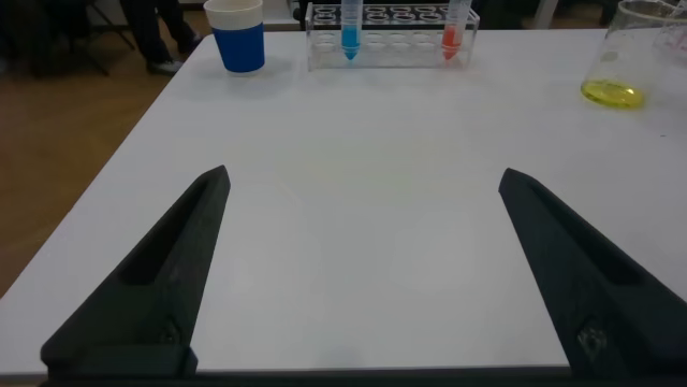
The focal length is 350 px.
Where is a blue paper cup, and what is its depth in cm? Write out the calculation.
Position in the image: (234, 15)
Opposite edges: (215, 38), (263, 36)
Size in pixels = √((263 - 215)² + (38 - 36)²) = 48 px
Actual size ≈ 6.4 cm
Depth = focal length × actual size / size in pixels = 350 × 6.4 / 48 = 46.7 cm
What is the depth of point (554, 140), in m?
0.38
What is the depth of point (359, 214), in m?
0.30
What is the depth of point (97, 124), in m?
1.74
